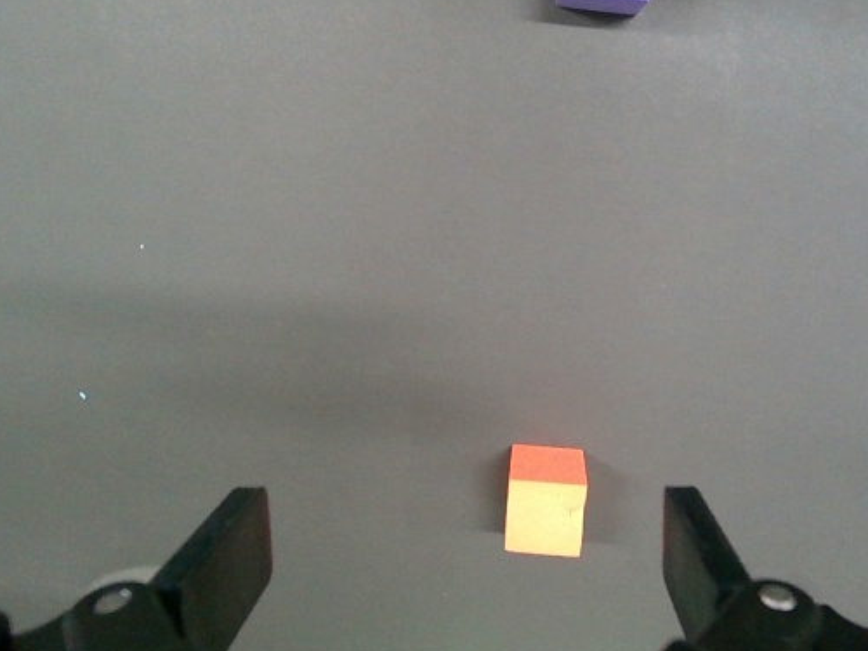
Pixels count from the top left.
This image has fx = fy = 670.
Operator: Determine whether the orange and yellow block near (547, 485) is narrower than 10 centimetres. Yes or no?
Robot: yes
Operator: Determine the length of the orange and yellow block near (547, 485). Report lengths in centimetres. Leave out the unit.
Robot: 8.4
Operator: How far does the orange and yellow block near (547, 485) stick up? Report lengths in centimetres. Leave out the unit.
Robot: 6.2
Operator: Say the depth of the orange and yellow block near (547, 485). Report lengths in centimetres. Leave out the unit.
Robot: 51.4
